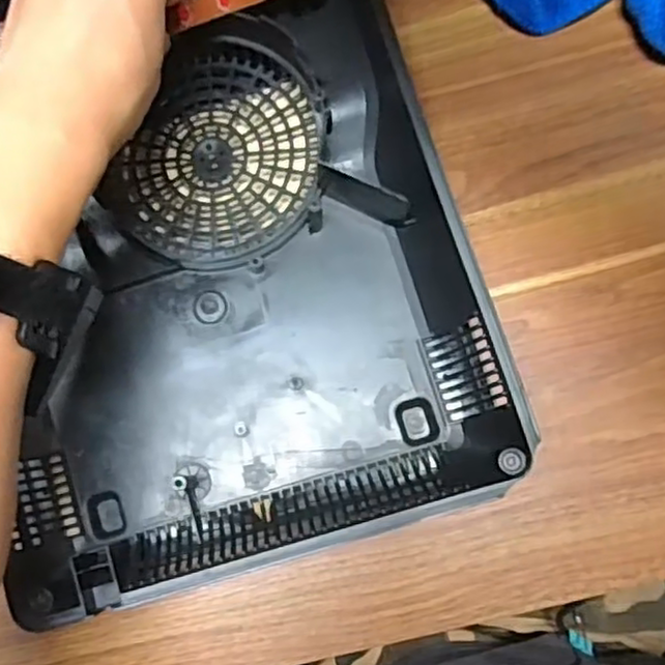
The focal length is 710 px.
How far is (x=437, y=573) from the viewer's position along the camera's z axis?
1.276ft

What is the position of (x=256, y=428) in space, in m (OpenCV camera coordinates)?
(-0.043, 0.054, 0.386)

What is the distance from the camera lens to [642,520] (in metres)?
0.395

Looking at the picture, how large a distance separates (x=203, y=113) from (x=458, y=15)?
16.1cm

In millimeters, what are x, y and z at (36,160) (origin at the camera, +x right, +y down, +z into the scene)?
(-114, -65, 269)

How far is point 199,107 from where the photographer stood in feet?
1.395

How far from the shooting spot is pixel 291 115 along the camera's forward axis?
0.425m

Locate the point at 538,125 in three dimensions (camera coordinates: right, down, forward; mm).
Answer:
(114, -114, 436)

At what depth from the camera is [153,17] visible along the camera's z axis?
1.032 feet

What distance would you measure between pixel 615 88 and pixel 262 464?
0.292 m

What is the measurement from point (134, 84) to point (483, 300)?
189 millimetres

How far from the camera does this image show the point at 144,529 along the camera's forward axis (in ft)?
1.226

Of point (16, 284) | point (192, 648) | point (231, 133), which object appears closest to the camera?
point (16, 284)

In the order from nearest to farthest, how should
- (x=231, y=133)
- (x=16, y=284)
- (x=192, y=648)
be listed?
(x=16, y=284) → (x=192, y=648) → (x=231, y=133)

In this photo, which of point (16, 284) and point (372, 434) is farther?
point (372, 434)

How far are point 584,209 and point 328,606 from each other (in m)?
0.265

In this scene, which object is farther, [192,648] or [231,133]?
[231,133]

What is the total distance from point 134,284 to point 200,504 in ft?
0.426

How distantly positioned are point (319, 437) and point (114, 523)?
0.127 m

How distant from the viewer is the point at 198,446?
0.385 metres

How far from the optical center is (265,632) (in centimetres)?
38.3

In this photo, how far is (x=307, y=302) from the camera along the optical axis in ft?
1.317

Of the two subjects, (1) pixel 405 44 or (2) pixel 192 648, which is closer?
(2) pixel 192 648
